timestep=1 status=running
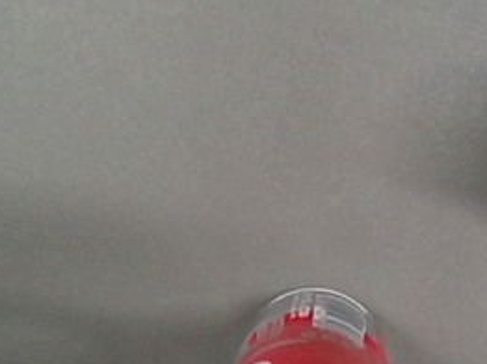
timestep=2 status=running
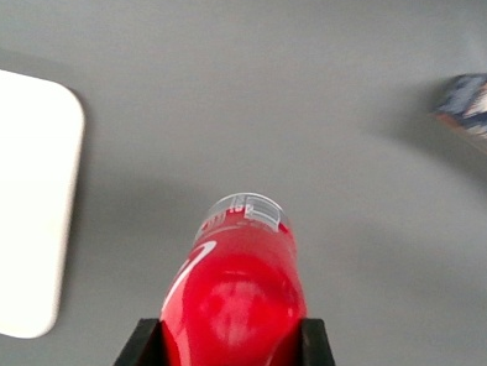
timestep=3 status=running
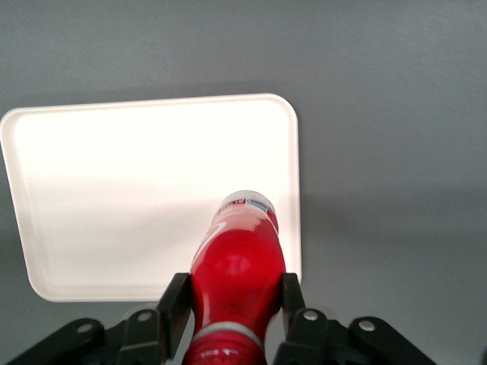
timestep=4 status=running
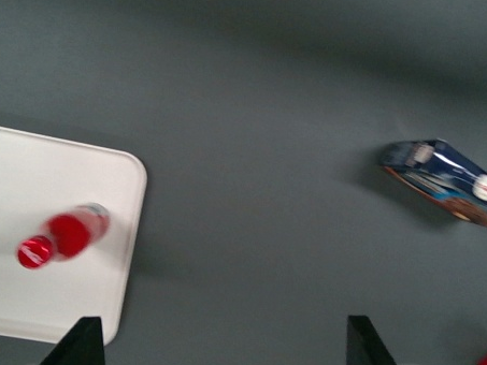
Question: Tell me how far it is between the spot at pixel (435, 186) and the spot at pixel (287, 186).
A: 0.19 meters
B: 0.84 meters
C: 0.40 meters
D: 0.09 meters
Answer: A

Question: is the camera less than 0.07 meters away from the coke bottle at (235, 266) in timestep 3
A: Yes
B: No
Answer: B

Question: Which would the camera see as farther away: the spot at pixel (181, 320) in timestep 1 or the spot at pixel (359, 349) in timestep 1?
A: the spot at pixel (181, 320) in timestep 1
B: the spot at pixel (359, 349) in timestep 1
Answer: A

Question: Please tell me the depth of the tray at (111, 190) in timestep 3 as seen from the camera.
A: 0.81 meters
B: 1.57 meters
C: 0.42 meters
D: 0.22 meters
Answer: C

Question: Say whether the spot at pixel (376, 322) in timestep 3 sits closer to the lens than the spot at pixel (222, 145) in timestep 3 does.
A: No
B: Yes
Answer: B

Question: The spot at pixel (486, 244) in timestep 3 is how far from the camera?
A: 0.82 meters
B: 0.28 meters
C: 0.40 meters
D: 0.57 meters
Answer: C

